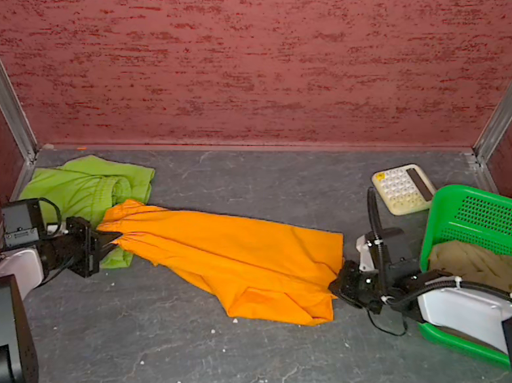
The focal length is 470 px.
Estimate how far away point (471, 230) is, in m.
1.08
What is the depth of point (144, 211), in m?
1.01
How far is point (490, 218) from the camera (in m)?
1.06
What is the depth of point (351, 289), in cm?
86.0
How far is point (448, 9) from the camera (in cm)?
99.0
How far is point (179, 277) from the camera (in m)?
0.97
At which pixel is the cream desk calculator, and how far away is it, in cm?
(404, 190), 113.9 cm
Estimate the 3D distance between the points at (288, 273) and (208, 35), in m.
0.53
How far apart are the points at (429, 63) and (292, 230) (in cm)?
49.6
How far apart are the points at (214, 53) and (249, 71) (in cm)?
9.4
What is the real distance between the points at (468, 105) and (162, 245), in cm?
83.2
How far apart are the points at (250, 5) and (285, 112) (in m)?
0.31
